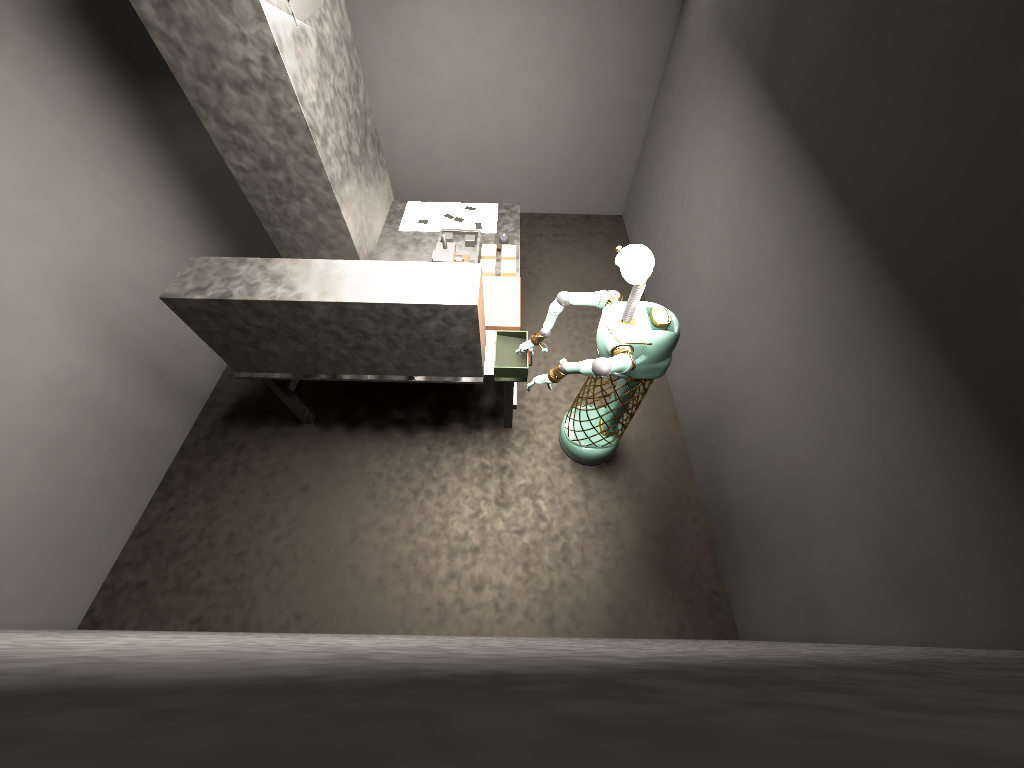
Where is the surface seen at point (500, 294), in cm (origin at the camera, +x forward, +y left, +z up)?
(232.9, 7.4, 57.3)

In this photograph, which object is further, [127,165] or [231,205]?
[231,205]

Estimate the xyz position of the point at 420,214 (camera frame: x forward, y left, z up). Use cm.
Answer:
(287.5, 72.3, 133.9)

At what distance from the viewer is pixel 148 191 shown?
2237 millimetres

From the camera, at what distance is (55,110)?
177.6 cm

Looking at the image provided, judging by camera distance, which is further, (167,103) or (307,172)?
(167,103)

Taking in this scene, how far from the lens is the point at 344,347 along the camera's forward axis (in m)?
1.80

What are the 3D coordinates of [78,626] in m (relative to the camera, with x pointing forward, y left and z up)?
(1.917, 2.283, -1.277)

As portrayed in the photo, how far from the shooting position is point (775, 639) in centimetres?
168.6

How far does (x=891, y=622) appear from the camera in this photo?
1182mm

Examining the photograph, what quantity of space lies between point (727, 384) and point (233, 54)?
2.85 metres

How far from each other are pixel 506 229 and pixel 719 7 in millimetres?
1843

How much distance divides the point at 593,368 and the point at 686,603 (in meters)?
1.60

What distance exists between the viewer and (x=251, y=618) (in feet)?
6.40

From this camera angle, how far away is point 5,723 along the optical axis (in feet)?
0.31

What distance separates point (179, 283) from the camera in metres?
1.59

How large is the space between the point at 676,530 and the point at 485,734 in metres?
2.52

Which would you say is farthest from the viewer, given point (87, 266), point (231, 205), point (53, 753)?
point (231, 205)

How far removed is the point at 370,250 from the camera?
100.40 inches

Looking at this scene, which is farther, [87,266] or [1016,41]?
[87,266]

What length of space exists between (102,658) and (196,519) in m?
2.60

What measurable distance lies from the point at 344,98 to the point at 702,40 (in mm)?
2384

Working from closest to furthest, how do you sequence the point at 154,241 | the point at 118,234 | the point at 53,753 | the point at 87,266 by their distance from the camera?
the point at 53,753 < the point at 87,266 < the point at 118,234 < the point at 154,241
